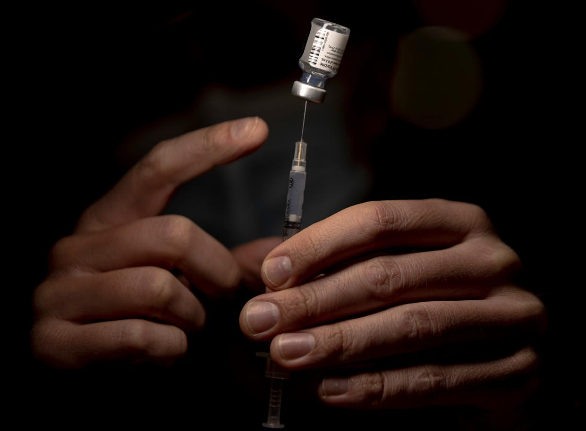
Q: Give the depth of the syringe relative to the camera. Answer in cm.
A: approx. 25.0 centimeters
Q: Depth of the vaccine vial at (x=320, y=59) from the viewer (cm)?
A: approx. 23.3 centimeters
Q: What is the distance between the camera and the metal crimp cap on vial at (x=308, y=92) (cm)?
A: approx. 23.9 centimeters
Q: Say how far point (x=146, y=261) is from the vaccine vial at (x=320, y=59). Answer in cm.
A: approx. 11.5 centimeters
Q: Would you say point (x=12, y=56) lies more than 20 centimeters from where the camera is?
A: yep
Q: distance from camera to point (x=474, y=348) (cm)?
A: approx. 25.6 centimeters
